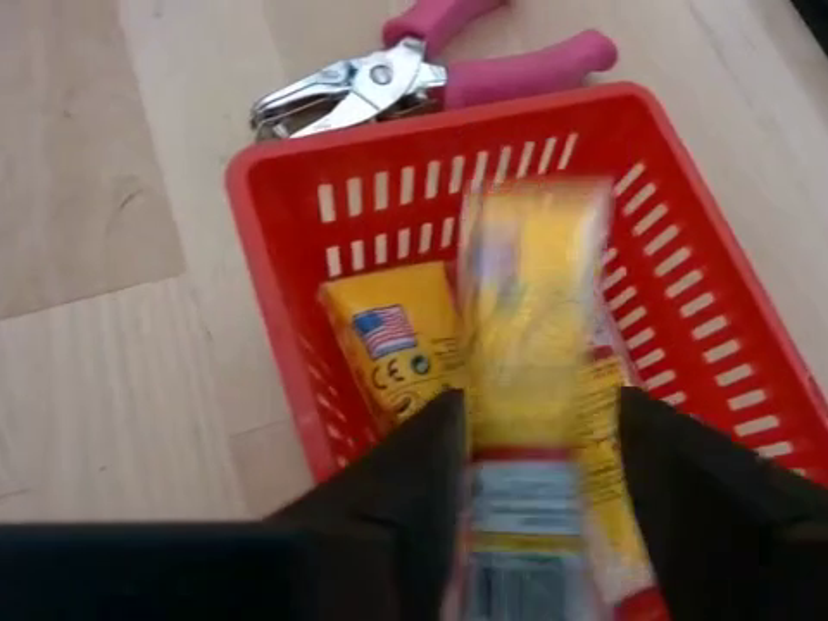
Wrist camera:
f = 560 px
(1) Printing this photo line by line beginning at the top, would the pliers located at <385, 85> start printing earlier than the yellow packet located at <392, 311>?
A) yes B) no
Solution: A
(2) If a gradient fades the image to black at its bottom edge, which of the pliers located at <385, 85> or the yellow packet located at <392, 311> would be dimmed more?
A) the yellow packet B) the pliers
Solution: A
